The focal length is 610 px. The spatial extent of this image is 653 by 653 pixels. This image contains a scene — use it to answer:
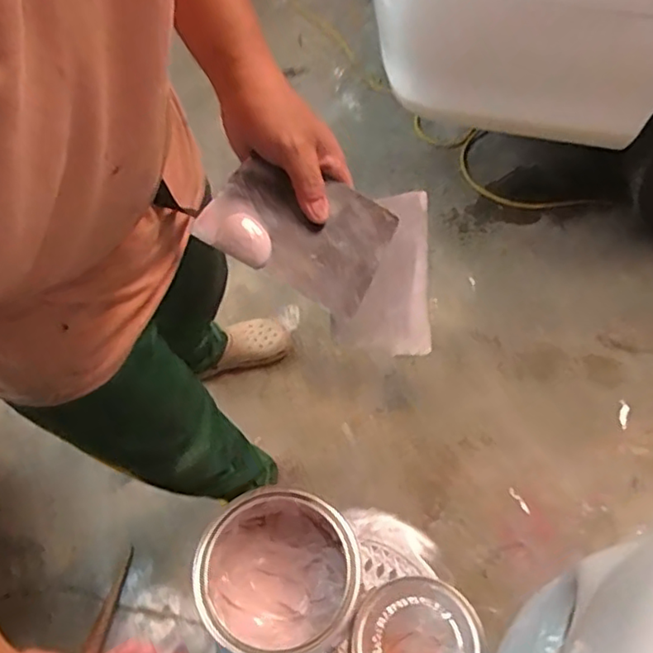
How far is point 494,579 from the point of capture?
3.974 feet

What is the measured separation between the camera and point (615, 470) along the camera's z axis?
4.387 ft

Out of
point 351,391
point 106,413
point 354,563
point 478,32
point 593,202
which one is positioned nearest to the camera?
point 354,563

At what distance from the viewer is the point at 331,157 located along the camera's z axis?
476 millimetres

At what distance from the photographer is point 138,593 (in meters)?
1.240

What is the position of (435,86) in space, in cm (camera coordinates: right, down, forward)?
(21.9, -48.4, 122.0)

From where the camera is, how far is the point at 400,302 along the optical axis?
21.22 inches

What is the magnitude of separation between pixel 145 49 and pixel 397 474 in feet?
3.603

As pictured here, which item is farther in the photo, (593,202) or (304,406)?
(593,202)

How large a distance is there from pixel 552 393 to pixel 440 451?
1.079ft

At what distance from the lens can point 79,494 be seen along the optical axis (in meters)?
1.359

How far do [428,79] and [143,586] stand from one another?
118.6cm

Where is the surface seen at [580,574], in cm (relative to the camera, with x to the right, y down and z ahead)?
(21.9, 21.4, 52.2)

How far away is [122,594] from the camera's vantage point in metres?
1.241

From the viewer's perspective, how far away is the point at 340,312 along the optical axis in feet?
1.535

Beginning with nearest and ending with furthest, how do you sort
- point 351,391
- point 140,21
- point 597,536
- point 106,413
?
1. point 140,21
2. point 106,413
3. point 597,536
4. point 351,391

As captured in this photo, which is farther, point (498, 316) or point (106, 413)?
point (498, 316)

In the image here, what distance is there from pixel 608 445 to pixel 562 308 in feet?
1.214

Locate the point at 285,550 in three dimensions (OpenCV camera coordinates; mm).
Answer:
(-47, 257, 697)

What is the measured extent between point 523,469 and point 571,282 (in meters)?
0.545

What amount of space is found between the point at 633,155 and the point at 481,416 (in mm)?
755

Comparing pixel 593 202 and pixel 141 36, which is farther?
pixel 593 202

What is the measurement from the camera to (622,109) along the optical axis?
121.8 centimetres
